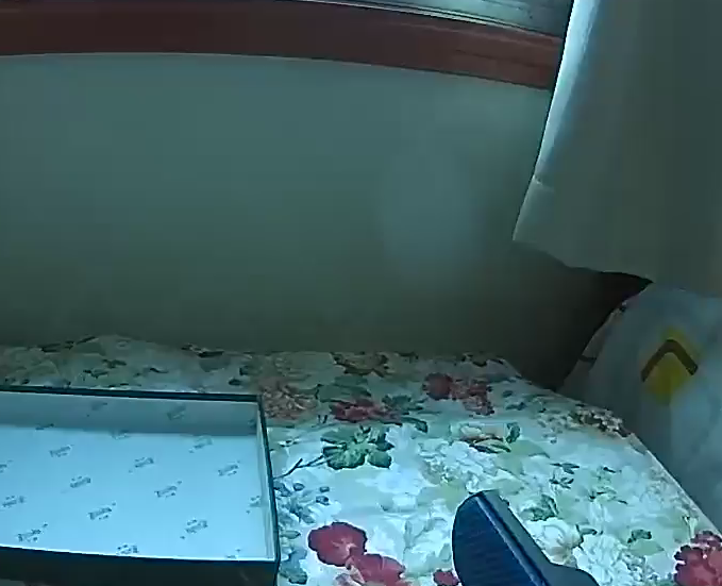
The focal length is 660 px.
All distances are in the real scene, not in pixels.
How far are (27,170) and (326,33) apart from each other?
0.39m

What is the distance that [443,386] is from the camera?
76.6cm

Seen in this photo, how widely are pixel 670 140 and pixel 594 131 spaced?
0.12 m

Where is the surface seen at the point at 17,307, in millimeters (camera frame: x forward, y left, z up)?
(744, 430, -17)

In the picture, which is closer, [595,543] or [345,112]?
[595,543]

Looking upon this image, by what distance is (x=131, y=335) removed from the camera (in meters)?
0.80

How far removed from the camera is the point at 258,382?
708 mm

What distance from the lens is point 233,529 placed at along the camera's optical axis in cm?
46.9

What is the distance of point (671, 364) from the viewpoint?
750 mm

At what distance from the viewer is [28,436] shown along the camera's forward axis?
0.52m

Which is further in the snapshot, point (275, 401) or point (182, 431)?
point (275, 401)

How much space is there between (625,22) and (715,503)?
51.0cm

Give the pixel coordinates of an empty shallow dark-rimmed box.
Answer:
(271,463)

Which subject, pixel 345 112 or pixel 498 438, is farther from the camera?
pixel 345 112

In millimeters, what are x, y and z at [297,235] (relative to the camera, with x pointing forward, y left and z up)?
(812, 79, 71)

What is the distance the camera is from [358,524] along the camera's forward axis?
500 millimetres

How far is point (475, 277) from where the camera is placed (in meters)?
0.90

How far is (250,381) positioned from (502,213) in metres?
0.41
